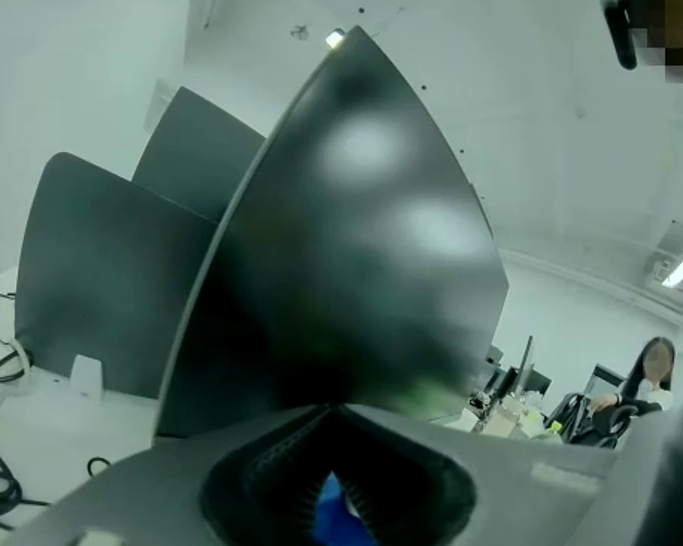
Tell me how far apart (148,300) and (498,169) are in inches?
148.81

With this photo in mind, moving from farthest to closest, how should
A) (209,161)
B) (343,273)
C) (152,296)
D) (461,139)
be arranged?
(461,139) > (209,161) > (152,296) > (343,273)

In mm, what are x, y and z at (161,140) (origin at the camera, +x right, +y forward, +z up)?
(-302, 294, 235)

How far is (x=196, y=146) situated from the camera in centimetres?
32.9

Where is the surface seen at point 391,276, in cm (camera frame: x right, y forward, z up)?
(4.1, 18.6, -0.3)

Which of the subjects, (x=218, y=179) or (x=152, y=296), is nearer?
(x=152, y=296)

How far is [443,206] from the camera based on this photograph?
224 millimetres

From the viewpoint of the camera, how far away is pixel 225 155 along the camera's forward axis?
1.190 feet

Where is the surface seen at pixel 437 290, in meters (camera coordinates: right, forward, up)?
(0.107, 0.241, -0.018)

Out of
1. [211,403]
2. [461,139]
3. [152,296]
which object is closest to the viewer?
[211,403]

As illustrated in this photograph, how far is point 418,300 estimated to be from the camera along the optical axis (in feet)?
0.718

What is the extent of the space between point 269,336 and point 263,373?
25 mm

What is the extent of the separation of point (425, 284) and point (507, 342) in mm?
3980

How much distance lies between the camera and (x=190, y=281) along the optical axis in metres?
0.219

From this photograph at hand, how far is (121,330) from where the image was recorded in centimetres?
18.0

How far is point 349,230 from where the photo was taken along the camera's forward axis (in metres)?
0.151

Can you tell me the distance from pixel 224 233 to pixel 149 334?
0.686ft

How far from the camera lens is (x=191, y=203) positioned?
1.163 feet

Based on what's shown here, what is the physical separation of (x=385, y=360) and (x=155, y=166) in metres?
0.462

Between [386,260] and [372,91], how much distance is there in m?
0.131

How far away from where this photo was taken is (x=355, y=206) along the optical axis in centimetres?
15.2

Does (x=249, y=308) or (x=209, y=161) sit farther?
(x=209, y=161)

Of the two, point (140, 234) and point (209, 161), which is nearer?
point (140, 234)
